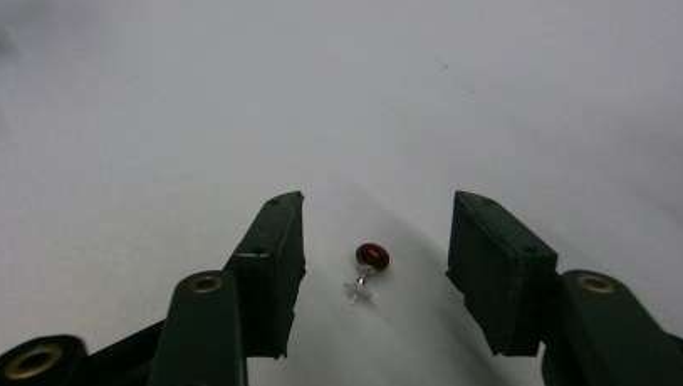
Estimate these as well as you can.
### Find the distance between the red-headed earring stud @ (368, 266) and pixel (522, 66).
About 4.8 inches.

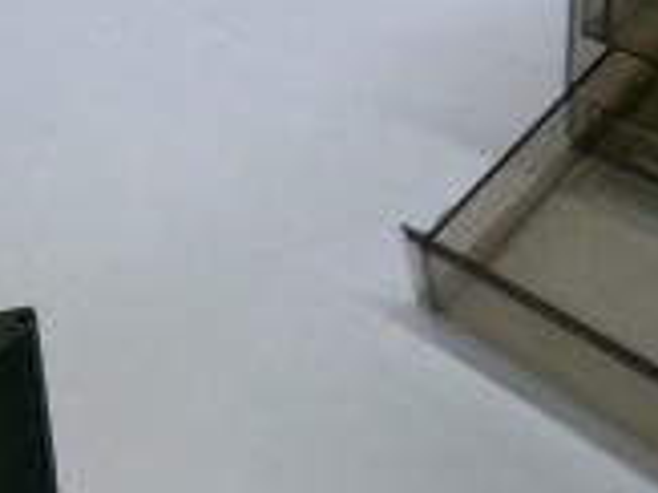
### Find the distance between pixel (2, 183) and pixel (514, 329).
About 6.7 inches.

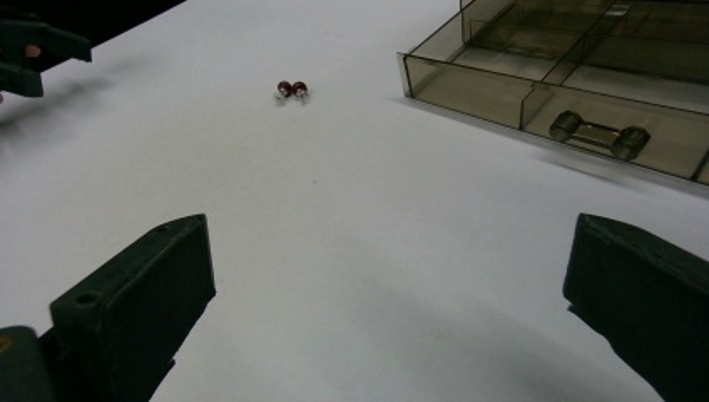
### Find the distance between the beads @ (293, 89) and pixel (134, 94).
About 7.9 inches.

